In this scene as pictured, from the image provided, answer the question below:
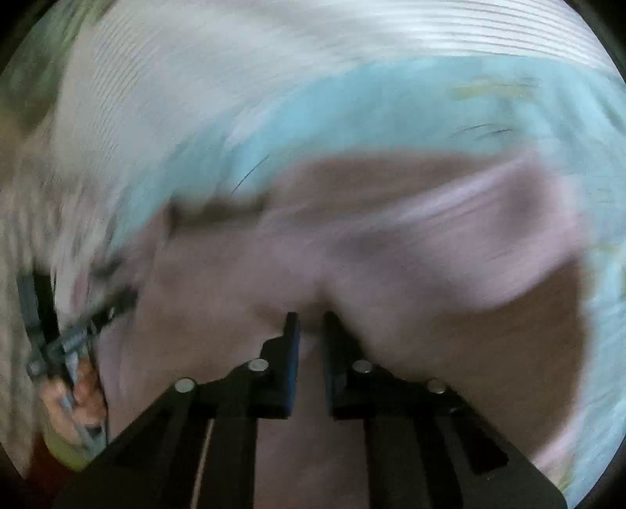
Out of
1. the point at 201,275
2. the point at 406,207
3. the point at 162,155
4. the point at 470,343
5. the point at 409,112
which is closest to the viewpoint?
the point at 470,343

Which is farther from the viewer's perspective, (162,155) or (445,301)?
(162,155)

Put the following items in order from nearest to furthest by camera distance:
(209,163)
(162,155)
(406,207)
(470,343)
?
(470,343) → (406,207) → (209,163) → (162,155)

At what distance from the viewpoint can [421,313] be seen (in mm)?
97

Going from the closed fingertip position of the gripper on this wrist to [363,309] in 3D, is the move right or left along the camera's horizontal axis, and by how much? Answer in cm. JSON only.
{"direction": "right", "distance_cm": 2.5}

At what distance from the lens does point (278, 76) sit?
0.218 meters

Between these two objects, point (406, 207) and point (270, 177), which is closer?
point (406, 207)

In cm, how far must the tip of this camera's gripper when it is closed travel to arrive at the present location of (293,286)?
2.4

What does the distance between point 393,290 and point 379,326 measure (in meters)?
0.018

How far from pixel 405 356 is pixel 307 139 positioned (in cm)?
17.0

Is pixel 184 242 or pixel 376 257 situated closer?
pixel 376 257

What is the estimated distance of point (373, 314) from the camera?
0.108 meters

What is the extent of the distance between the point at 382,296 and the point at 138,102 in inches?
16.26

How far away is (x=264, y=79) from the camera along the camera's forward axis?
22.3 centimetres

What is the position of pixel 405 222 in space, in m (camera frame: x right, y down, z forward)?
(0.047, -0.018, 0.112)

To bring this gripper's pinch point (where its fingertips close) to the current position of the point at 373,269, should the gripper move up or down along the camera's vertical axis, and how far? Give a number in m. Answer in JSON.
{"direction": "up", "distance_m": 0.031}

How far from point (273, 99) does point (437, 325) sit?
0.262 meters

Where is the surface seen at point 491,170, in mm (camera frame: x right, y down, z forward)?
(92, -45, 91)

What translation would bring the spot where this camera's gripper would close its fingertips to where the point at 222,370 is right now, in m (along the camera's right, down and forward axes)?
(-0.056, 0.034, 0.005)

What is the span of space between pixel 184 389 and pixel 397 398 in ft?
0.237

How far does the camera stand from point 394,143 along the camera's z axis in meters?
0.134

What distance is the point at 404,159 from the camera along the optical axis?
4.87 inches

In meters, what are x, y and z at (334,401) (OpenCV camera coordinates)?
(0.008, 0.046, 0.068)

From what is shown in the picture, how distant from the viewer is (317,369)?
0.377 feet

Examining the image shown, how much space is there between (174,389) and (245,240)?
118 millimetres

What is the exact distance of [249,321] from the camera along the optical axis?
14.1 cm

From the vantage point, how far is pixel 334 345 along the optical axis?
9.4 cm
